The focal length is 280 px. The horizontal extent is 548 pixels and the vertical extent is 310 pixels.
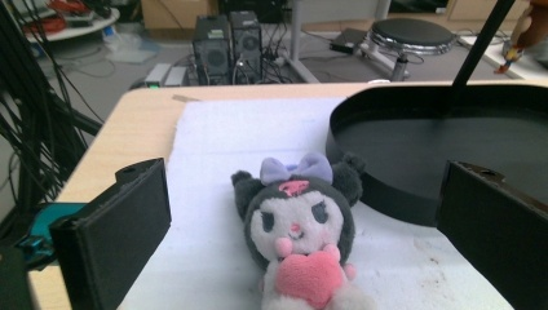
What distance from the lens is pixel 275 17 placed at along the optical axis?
2523 millimetres

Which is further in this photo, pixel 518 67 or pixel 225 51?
pixel 518 67

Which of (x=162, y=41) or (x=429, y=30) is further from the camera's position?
(x=162, y=41)

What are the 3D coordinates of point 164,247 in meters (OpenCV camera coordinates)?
(-0.074, 0.062, 0.188)

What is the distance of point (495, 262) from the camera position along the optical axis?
72 millimetres

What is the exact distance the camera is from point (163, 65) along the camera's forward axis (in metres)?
1.529

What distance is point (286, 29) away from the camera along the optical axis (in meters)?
2.440

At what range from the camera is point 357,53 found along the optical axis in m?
2.051

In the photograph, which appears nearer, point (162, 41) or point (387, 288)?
point (387, 288)

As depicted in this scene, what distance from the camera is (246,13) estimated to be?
5.427ft

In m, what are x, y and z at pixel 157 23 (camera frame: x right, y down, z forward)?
(-0.882, -0.986, 2.100)

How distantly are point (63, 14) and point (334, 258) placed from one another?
8.726 ft

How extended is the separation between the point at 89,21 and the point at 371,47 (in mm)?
2068

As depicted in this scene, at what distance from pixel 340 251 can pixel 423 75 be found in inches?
80.06

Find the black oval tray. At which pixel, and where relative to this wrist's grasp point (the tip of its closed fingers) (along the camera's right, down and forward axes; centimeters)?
[446,147], offset (15.9, -1.4, 15.9)

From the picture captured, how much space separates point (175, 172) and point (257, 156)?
0.241ft

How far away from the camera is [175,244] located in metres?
0.190

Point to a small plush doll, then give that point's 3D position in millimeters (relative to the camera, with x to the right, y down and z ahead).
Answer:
[297, 227], at (12, 38, 146)

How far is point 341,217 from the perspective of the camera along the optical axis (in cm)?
14.8
